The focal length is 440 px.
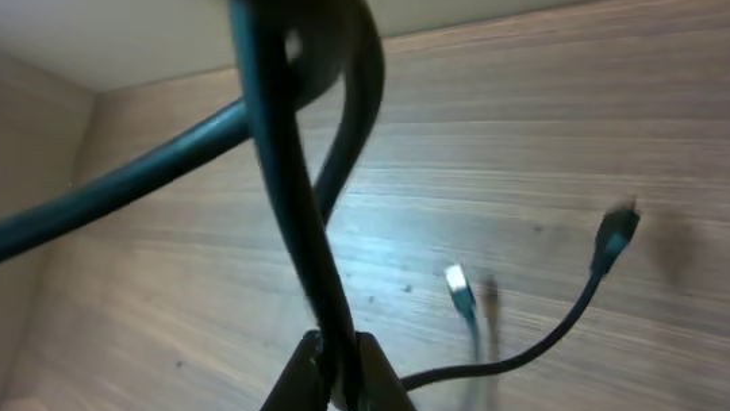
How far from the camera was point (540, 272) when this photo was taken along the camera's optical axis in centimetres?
32.1

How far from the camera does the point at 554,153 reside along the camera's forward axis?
33.5 centimetres

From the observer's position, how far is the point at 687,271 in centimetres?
27.7

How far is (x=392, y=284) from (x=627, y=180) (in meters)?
0.19

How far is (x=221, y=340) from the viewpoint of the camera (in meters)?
0.48

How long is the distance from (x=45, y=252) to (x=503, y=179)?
849mm

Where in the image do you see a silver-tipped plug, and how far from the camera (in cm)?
(457, 289), 34.9 cm

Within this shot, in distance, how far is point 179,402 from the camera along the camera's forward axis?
1.635 ft

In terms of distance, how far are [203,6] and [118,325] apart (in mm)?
449

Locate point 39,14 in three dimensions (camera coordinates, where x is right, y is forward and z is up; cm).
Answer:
(-43.8, 55.4, 25.8)

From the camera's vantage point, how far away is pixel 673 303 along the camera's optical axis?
0.906 feet

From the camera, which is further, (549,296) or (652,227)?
(549,296)

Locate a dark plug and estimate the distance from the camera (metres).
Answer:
[615,235], 0.297 metres

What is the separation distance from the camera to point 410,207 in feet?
1.29

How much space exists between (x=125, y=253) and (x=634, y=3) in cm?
67.8

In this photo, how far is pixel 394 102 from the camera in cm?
42.8

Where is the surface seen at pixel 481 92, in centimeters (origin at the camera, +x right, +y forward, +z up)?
(10.0, 37.9, 9.7)

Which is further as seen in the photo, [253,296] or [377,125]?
[253,296]

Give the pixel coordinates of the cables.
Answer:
[281,180]
